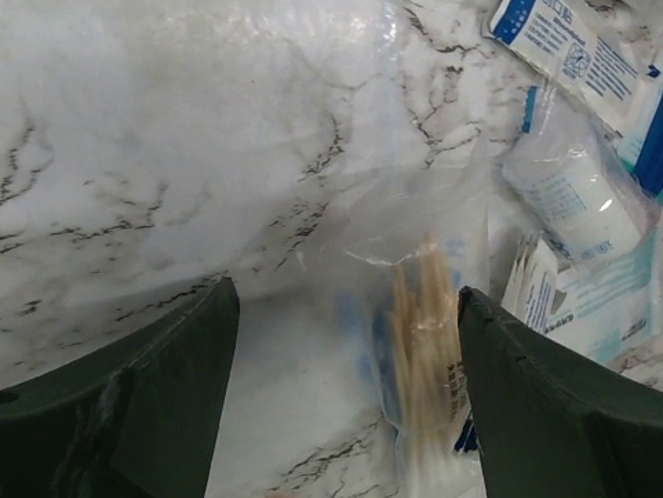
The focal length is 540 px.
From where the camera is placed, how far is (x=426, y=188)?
0.590 feet

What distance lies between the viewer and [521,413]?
0.292ft

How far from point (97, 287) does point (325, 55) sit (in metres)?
0.087

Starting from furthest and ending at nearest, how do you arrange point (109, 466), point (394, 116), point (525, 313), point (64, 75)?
1. point (525, 313)
2. point (394, 116)
3. point (64, 75)
4. point (109, 466)

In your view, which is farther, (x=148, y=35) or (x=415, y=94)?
(x=415, y=94)

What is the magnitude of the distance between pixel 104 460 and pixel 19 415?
1.7 cm

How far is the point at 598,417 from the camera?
6.1cm

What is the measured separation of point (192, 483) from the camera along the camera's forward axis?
0.118 metres

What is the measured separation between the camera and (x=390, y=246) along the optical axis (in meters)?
0.179

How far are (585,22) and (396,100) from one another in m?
0.081

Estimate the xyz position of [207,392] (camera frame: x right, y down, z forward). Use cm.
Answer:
(-2.8, 3.3, 12.7)

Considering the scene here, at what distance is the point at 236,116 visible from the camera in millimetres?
145

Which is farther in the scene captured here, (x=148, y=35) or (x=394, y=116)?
(x=394, y=116)

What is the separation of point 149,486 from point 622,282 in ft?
0.729

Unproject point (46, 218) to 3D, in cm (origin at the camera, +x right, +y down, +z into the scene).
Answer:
(-6.7, -0.7, 13.1)

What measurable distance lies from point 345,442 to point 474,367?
78 mm

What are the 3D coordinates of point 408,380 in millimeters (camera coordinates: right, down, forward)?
(27, 45, 185)

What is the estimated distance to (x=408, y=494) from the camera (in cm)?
19.8

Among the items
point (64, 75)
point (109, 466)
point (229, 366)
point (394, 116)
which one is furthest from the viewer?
point (394, 116)

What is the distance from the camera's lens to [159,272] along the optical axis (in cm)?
14.6

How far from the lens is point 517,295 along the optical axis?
189 mm

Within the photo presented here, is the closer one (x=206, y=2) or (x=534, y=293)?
(x=206, y=2)

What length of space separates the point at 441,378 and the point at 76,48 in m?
0.145
